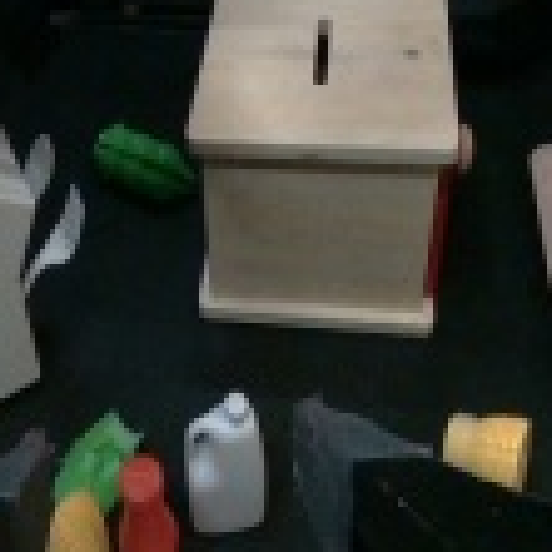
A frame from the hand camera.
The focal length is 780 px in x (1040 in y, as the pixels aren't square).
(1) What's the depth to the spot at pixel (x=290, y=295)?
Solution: 0.414 m
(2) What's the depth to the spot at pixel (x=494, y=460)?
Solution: 0.339 m
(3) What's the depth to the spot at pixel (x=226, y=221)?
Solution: 0.394 m
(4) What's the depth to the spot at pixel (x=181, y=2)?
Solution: 0.603 m
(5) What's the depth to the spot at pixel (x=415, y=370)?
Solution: 0.399 m
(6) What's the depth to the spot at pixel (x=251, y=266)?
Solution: 0.407 m
